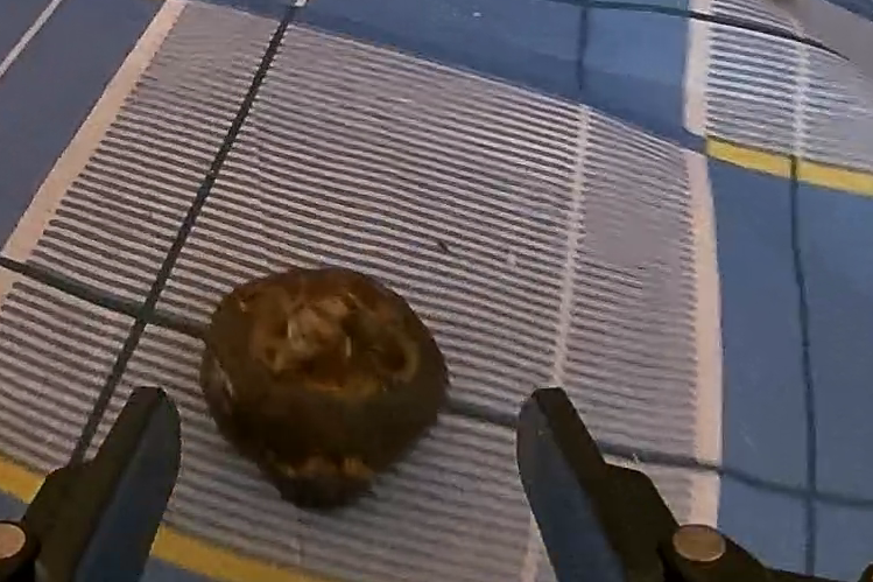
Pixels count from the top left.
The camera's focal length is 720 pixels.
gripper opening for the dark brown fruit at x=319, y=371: 1.8 inches
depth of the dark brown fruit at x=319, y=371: 4.9 inches
